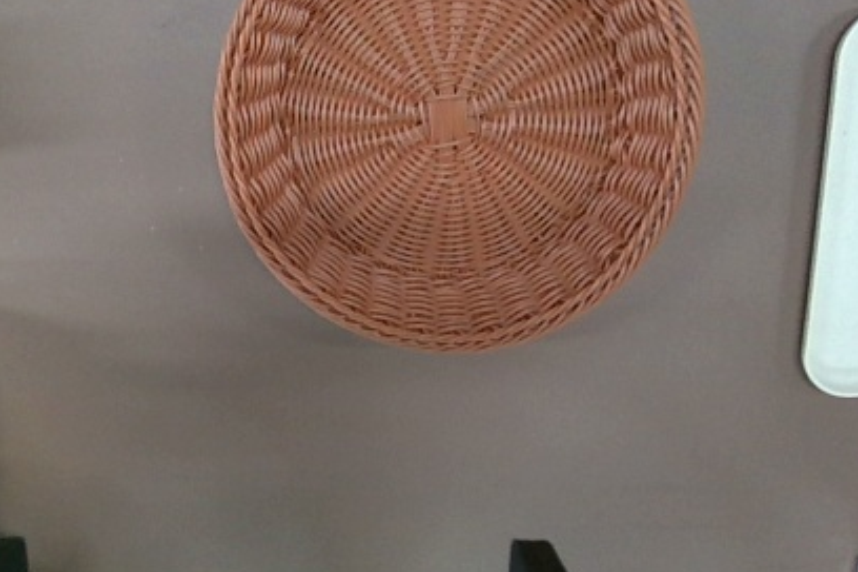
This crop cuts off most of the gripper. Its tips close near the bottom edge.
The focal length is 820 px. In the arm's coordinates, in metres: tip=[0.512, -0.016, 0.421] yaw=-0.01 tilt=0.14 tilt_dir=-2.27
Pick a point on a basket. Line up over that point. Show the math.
Basket: at (459, 104)
Where the gripper would land: (369, 203)
Error right in the image ≈ 0.059 m
Error up in the image ≈ 0.065 m
Image right, in the arm's axes = (cos(yaw), sin(yaw)) = (cos(-0.01), sin(-0.01)) = (1.000, -0.010)
Image up, in the arm's axes = (-sin(yaw), cos(yaw)) = (0.010, 1.000)
Move = error right * image right + error up * image up = 0.059 * (1.000, -0.010) + 0.065 * (0.010, 1.000) = (0.060, 0.064) m
Goal = tip + move = (0.512, -0.016) + (0.060, 0.064) = (0.572, 0.048) m
Distance to move = sqrt(0.060^2 + 0.064^2) = 0.088 m
Lined up to begin with (within 0.02 m)? 0.088 >= 0.02, so no
